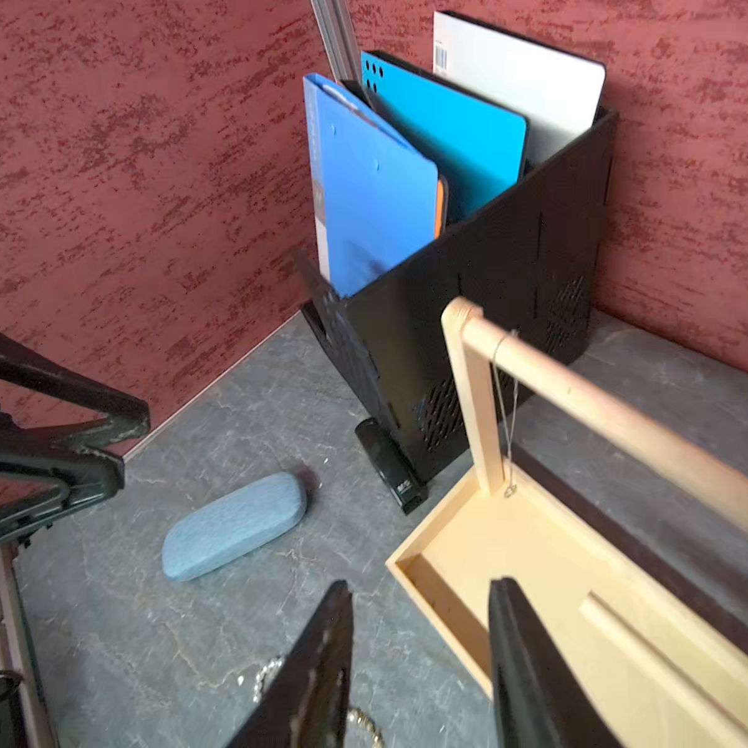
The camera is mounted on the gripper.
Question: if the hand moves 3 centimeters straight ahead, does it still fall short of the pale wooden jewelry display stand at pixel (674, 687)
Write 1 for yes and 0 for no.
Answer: 1

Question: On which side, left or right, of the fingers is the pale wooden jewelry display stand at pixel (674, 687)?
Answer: Right.

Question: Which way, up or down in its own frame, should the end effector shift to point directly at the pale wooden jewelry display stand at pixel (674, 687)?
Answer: Down.

